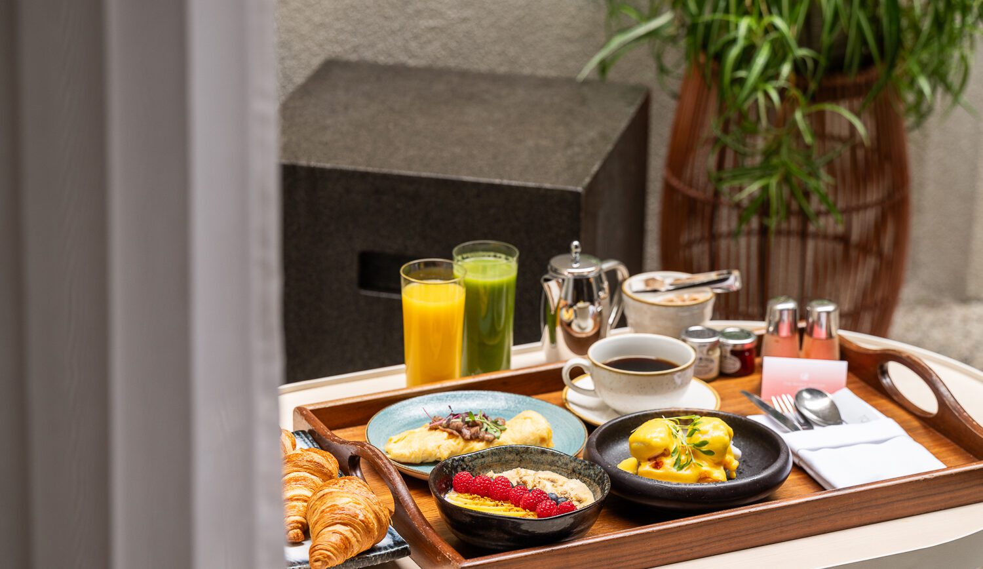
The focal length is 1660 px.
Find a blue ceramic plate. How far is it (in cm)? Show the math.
Location: (470, 401)
Edges: (369, 421), (578, 419)
Size in pixels = sqrt((578 - 369)**2 + (421 - 419)**2) = 209 px
Physical size ~ 21.6 cm
Distance from the camera = focal length * physical size / size in pixels = 1660 * 21.6 / 209 = 171.6 cm
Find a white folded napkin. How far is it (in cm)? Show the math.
Location: (855, 447)
Edges: (749, 417), (944, 465)
Size in pixels = sqrt((944 - 749)**2 + (465 - 417)**2) = 201 px
Physical size ~ 19.7 cm
Distance from the camera = focal length * physical size / size in pixels = 1660 * 19.7 / 201 = 162.7 cm
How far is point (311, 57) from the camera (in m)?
3.228
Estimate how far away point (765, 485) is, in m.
1.524
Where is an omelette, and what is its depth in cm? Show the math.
Location: (458, 445)
Edges: (385, 451), (550, 427)
Size in pixels = sqrt((550 - 385)**2 + (451 - 427)**2) = 167 px
Physical size ~ 16.2 cm
Distance from the camera = focal length * physical size / size in pixels = 1660 * 16.2 / 167 = 161.0 cm
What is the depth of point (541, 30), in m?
3.216
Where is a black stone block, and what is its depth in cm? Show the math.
Location: (443, 192)
Edges: (284, 248), (647, 121)
Size in pixels = sqrt((647 - 284)**2 + (248 - 121)**2) = 385 px
Physical size ~ 60.6 cm
Distance from the camera = focal length * physical size / size in pixels = 1660 * 60.6 / 385 = 261.3 cm
